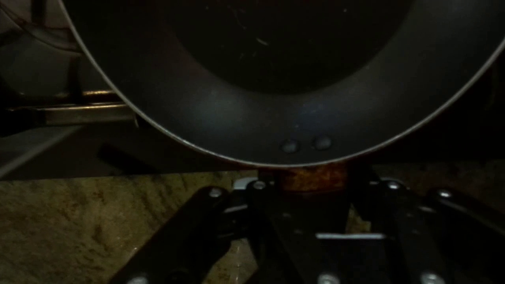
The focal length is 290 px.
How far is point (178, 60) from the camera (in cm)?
16.0
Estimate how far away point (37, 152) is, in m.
0.262
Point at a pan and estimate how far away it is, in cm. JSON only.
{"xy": [285, 84], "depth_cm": 16.7}
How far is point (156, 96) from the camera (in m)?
0.146
